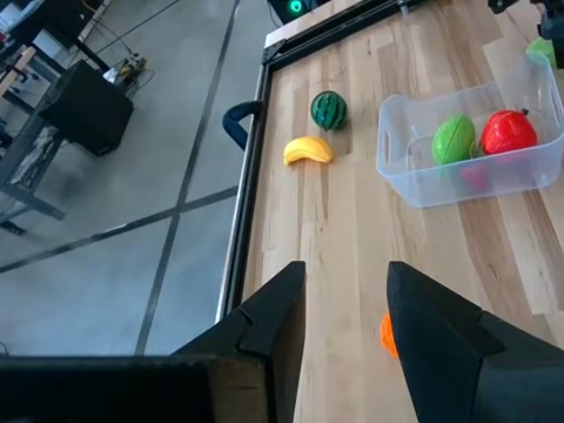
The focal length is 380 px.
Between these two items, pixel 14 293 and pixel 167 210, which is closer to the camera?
pixel 167 210

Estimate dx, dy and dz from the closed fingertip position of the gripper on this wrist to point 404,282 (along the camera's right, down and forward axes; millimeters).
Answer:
(9, -3, -19)

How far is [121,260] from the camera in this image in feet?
8.022

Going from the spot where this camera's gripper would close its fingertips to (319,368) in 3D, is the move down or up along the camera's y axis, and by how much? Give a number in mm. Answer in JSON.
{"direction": "down", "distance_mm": 165}

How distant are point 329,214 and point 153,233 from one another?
6.703 feet

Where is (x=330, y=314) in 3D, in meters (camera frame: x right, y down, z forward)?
(0.062, 0.129, 0.471)

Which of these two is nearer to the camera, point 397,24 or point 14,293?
point 397,24

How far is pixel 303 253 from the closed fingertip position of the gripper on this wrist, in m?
0.440

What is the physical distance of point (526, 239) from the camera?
0.381 metres

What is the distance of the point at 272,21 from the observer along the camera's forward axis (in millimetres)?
3118

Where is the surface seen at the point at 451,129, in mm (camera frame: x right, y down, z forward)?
(208, -100, 449)

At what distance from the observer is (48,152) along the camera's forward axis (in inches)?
132.91

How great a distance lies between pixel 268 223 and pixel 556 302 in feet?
1.329

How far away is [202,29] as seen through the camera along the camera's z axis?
383.6 centimetres

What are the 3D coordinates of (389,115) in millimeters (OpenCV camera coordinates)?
(142, -126, 491)

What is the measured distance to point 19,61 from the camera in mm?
3168

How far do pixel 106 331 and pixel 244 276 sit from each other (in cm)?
188.0

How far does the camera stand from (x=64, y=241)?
3014 mm

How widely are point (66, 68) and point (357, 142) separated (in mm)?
3469

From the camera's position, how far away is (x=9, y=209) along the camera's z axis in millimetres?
3460

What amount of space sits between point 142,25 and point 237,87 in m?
2.969

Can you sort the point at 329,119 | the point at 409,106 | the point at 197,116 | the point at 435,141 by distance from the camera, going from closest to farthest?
1. the point at 435,141
2. the point at 409,106
3. the point at 329,119
4. the point at 197,116

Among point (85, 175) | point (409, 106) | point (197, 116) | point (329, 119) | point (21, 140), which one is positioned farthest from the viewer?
point (85, 175)

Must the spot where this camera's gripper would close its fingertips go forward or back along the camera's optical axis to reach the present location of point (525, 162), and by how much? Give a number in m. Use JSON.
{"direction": "forward", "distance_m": 0.258}

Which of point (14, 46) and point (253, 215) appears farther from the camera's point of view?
point (14, 46)

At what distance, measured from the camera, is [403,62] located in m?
0.641

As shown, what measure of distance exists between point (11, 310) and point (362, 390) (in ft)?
10.556
